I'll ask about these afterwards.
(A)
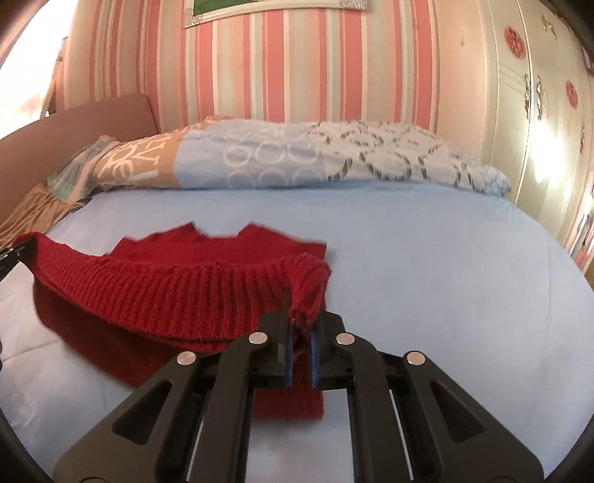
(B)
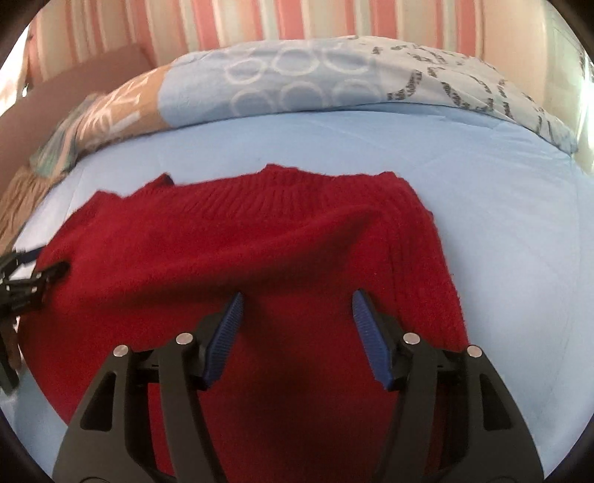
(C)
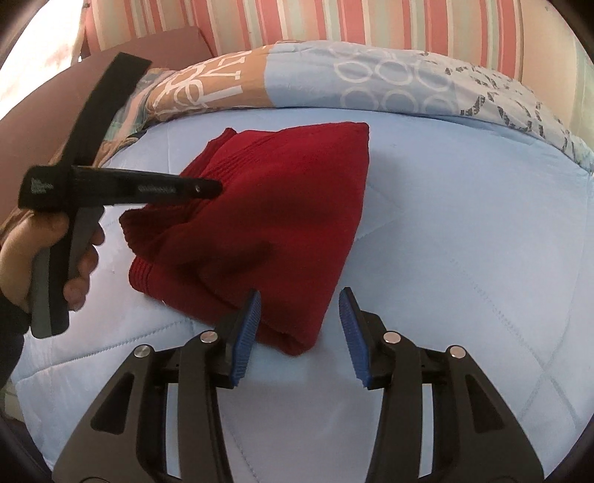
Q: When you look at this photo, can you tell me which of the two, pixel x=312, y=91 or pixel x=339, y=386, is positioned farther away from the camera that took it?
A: pixel x=312, y=91
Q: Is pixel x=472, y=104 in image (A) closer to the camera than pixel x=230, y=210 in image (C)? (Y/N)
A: N
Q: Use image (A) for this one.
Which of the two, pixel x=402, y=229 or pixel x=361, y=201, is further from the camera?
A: pixel x=361, y=201
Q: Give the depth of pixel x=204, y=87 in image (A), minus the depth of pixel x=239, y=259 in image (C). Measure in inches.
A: 46.4 inches
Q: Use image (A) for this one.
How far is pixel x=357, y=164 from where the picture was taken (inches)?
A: 24.6 inches
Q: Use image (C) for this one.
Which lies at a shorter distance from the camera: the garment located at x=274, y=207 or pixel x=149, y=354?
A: pixel x=149, y=354
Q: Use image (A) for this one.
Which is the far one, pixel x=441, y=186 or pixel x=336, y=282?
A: pixel x=441, y=186
